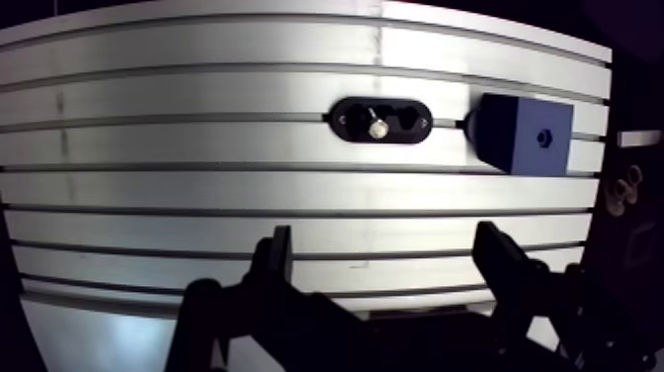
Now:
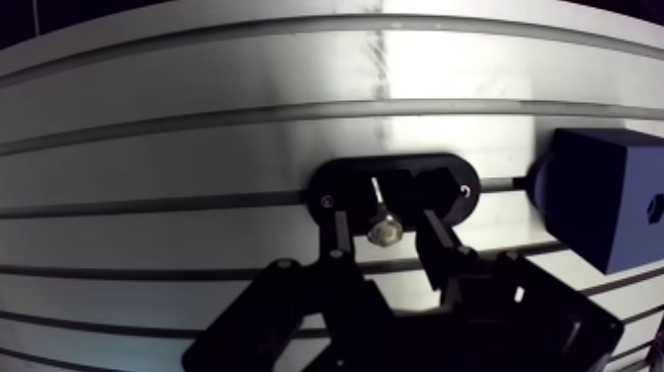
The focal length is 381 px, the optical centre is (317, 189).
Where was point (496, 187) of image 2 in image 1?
[444, 125]
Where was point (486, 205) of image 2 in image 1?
[436, 135]
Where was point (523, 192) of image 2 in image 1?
[461, 130]
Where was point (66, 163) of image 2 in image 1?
[168, 85]
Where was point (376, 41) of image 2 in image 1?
[377, 32]
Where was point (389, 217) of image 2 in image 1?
[380, 120]
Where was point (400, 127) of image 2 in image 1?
[388, 82]
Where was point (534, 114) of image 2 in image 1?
[469, 83]
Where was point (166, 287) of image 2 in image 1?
[227, 175]
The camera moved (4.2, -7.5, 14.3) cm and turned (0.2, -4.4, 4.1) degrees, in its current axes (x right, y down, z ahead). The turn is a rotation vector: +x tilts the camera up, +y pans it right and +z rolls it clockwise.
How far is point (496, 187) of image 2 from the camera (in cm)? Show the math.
In image 1: (444, 125)
Lens distortion: too large to triangulate
Depth by eye ≈ 23.0 cm
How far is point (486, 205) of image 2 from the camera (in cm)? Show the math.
In image 1: (436, 135)
Lens distortion: too large to triangulate
Depth by eye ≈ 22.8 cm
